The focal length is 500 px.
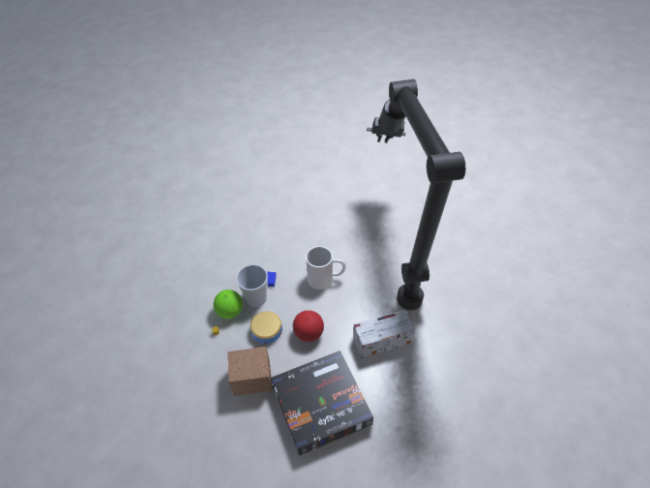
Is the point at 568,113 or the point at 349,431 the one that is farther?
the point at 568,113

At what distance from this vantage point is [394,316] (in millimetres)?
1298

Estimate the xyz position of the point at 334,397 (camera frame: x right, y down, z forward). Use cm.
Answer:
(2.0, 36.3, 118.3)

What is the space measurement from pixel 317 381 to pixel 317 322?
0.15 m

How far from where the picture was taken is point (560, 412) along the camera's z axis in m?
1.21

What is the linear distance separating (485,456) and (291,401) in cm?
45.0

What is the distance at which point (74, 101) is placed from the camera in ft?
6.80

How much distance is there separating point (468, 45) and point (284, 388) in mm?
1762

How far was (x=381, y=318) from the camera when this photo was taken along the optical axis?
1295 millimetres

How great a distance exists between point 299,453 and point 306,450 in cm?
1.7

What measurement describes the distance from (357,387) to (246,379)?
0.874 ft

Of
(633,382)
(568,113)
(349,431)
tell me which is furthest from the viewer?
(568,113)

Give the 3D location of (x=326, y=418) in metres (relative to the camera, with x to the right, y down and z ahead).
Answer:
(0.002, 0.403, 1.151)

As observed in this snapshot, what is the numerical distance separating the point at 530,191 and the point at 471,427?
0.83 meters

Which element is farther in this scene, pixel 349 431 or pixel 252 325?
pixel 252 325

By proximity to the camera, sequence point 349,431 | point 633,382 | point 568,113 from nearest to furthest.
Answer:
1. point 349,431
2. point 633,382
3. point 568,113

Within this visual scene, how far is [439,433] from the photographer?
117.8 centimetres

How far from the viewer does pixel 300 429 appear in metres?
1.14

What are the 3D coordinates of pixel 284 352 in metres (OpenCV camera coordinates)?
(-0.107, 0.288, 1.310)

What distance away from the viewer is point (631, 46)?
2.19 metres

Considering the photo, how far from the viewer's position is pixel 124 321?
137.5 cm

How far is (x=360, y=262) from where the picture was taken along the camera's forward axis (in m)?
1.50
